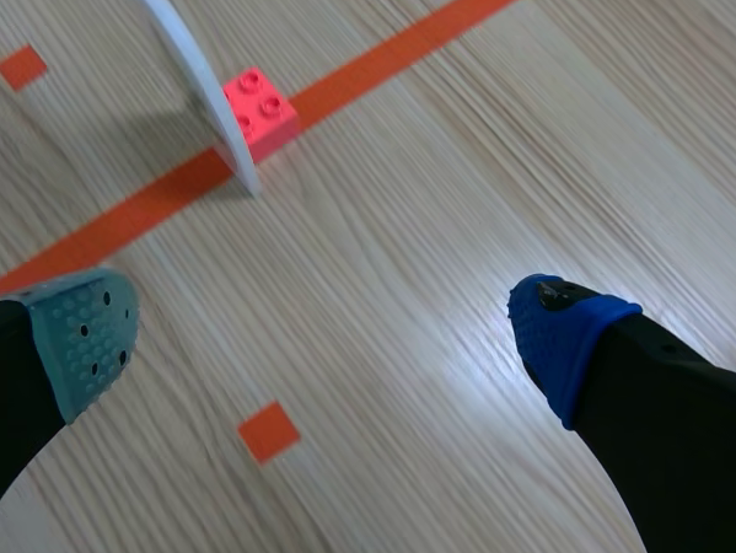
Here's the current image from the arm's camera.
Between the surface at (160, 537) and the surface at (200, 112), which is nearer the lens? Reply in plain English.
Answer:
Pretty sure it's the surface at (160, 537).
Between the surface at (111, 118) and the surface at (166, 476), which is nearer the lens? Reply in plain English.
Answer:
Pretty sure it's the surface at (166, 476).
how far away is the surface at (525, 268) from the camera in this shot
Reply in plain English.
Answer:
Maybe 22.4 cm.
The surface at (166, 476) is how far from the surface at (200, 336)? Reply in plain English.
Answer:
Around 5.8 cm.
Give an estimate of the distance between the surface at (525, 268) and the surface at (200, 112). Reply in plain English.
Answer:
It's about 17.5 cm.
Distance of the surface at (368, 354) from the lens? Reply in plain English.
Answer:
Maybe 21.1 cm.
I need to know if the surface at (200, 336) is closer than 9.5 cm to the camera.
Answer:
No.
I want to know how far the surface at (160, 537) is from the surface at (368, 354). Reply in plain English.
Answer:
approx 11.0 cm
